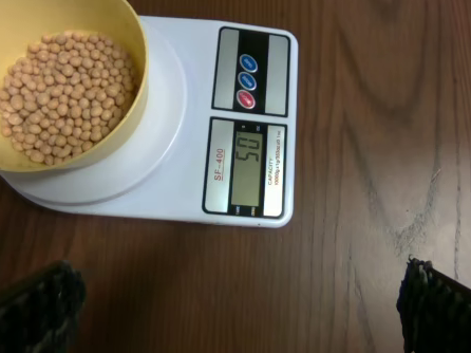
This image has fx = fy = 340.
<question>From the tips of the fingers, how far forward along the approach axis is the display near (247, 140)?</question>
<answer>About 15.6 centimetres.</answer>
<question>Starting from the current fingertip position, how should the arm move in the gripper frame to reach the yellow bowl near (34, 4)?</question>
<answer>12.9 centimetres to the left, 6.7 centimetres up, 16.1 centimetres forward.</answer>
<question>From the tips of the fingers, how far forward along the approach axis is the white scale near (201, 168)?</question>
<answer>About 13.8 centimetres.</answer>
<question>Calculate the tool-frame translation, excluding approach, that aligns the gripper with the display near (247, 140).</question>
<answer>0.3 centimetres to the right, 2.1 centimetres down.</answer>
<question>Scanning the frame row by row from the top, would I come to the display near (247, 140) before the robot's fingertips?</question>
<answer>Yes.</answer>
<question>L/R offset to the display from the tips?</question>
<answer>0.3 centimetres to the right.</answer>
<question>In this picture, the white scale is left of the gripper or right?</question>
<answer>Left.</answer>
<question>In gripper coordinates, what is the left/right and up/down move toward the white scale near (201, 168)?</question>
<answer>2.9 centimetres to the left, 3.5 centimetres down.</answer>
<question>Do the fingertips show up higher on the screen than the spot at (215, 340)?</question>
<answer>Yes.</answer>
